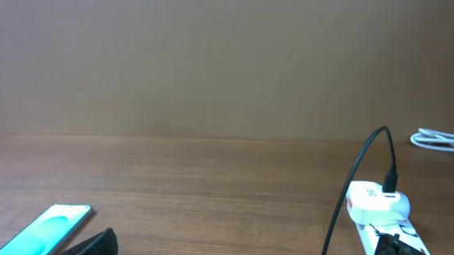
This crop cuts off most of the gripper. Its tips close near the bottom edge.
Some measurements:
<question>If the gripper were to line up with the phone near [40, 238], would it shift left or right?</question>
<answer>Should be left.</answer>
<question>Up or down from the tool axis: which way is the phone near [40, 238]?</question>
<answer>In gripper coordinates, pointing straight at the phone near [40, 238] requires the gripper to move down.</answer>
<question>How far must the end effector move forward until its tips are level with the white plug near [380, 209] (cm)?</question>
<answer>19.3 cm along the approach axis.</answer>
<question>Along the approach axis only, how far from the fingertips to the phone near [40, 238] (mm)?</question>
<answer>About 192 mm along the axis.</answer>
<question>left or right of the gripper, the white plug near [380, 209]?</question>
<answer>The answer is right.</answer>
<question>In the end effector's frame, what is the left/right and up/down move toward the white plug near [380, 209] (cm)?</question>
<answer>Shift 16.1 cm to the right and 13.1 cm down.</answer>
